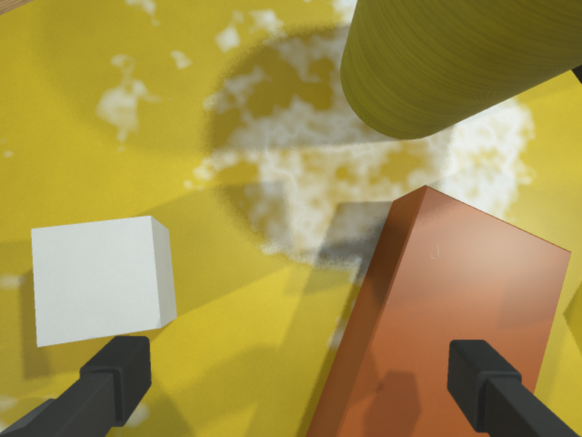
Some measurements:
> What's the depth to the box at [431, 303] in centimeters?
14.2 cm.
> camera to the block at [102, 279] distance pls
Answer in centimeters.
12.4 cm.
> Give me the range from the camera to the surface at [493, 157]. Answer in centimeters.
19.2 cm.
